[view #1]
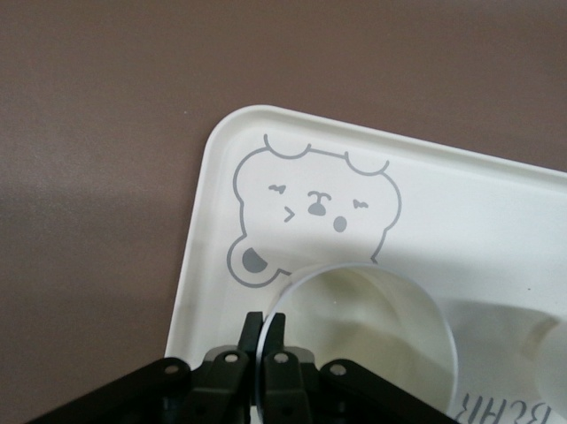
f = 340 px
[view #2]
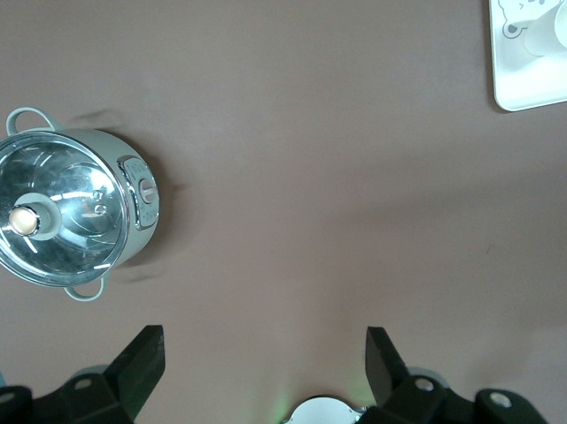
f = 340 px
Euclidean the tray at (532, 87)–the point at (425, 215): 27.4 cm.
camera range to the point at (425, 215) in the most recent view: 63.3 cm.
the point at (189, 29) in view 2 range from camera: 57.3 cm.
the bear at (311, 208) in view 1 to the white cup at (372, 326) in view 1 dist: 7.7 cm.
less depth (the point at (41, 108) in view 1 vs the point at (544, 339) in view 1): The point at (41, 108) in view 1.
